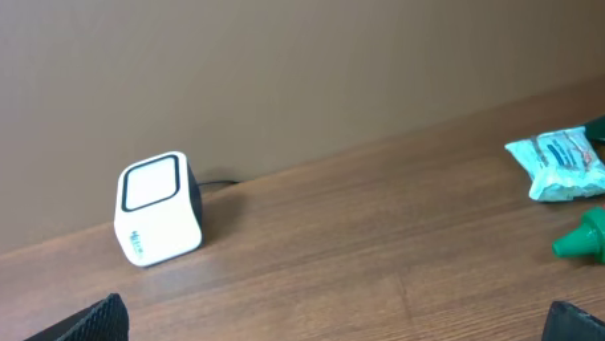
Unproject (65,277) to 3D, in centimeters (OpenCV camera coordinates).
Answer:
(-29.1, 13.3, 55.4)

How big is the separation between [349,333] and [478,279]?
0.369 feet

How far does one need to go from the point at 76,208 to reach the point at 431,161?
519 mm

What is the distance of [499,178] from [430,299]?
0.619 feet

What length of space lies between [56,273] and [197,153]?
23.4 centimetres

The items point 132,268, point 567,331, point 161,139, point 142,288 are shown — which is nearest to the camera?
point 567,331

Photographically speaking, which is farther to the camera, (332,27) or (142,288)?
(332,27)

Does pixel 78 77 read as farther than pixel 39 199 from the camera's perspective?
No

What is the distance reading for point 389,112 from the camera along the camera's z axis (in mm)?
619

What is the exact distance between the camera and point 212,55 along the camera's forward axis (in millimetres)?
576

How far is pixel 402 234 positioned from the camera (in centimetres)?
42.3

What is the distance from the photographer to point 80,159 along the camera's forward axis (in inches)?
24.84

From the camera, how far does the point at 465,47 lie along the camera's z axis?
583 mm

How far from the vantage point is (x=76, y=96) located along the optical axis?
591mm

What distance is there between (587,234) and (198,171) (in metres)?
0.50

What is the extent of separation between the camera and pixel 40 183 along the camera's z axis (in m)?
0.64

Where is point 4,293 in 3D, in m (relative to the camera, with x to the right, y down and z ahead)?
(-0.373, 0.155, 0.569)

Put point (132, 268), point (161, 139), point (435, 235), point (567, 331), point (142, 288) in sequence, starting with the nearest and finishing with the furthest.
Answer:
point (567, 331)
point (435, 235)
point (142, 288)
point (132, 268)
point (161, 139)

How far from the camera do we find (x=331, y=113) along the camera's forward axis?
2.024ft

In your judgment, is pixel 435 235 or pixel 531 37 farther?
pixel 531 37

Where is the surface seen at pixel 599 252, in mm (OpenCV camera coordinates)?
(223, 62, 305)

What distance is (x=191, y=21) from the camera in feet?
1.82

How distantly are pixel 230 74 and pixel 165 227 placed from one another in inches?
8.66
